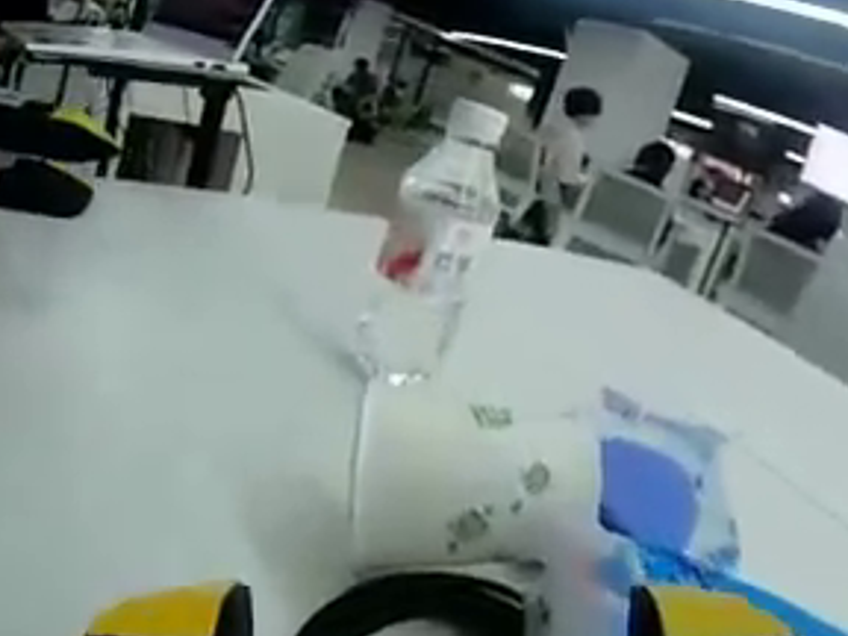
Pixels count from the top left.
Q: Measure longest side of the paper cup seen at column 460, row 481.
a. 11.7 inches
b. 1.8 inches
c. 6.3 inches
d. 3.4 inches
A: d
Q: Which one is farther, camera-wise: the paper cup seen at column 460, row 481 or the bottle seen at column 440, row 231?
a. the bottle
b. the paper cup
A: a
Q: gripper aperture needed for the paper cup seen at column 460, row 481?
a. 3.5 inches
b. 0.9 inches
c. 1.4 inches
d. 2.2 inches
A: d
